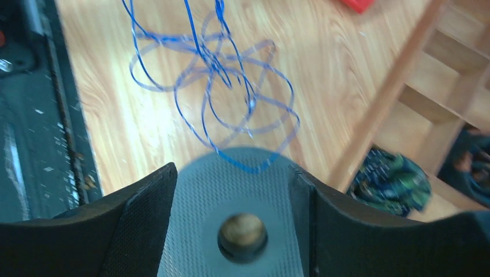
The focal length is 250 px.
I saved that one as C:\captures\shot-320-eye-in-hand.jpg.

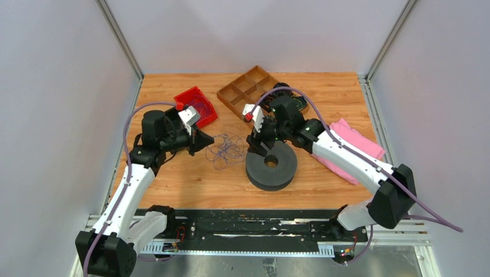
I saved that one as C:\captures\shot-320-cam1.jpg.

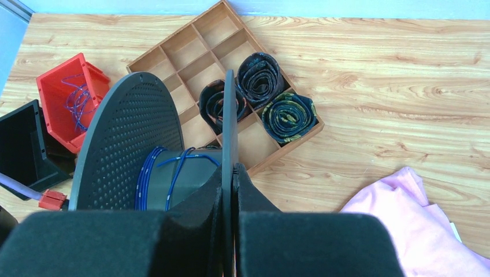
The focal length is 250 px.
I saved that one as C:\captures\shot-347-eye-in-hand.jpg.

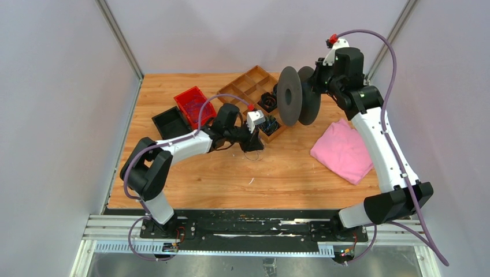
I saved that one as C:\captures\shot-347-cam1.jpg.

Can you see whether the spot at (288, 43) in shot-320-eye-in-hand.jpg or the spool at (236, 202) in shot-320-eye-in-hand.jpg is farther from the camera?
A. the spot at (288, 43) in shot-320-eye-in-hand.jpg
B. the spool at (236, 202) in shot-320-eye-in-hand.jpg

A. the spot at (288, 43) in shot-320-eye-in-hand.jpg

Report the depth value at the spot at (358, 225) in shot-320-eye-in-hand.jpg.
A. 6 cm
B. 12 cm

A. 6 cm

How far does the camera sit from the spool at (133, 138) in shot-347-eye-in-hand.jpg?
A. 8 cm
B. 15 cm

B. 15 cm

